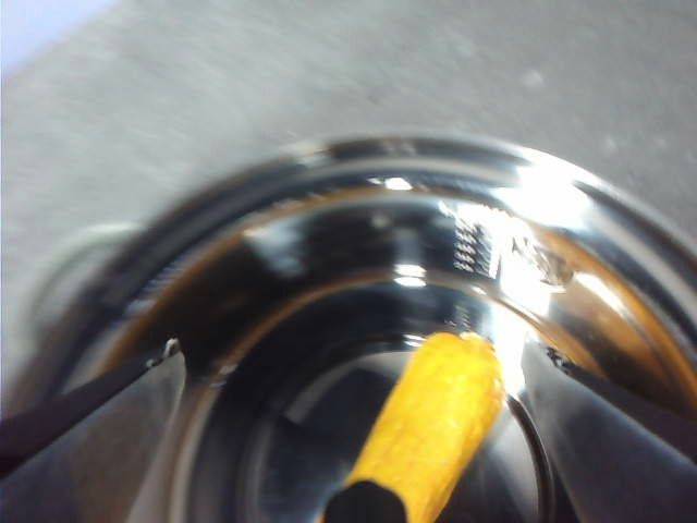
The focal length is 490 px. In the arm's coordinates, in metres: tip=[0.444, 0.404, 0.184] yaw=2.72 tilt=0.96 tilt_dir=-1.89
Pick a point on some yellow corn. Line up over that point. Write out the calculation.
Yellow corn: at (436, 426)
Going straight down, the gripper lands at: (379, 422)
Error right in the picture: about 0.021 m
Error up in the picture: about -0.004 m
Picture right, in the arm's axes = (cos(yaw), sin(yaw)) = (cos(2.72), sin(2.72)) = (-0.912, 0.409)
Picture up, in the arm's axes = (-sin(yaw), cos(yaw)) = (-0.409, -0.912)
Move = error right * picture right + error up * picture up = 0.021 * (-0.912, 0.409) + (-0.004) * (-0.409, -0.912) = (-0.018, 0.012) m
New position = tip + move = (0.444, 0.404) + (-0.018, 0.012) = (0.426, 0.416) m
Length of the move = sqrt((-0.018)^2 + 0.012^2) = 0.022 m
Lined up to begin with (within 0.02 m)? 0.022 >= 0.02, so no
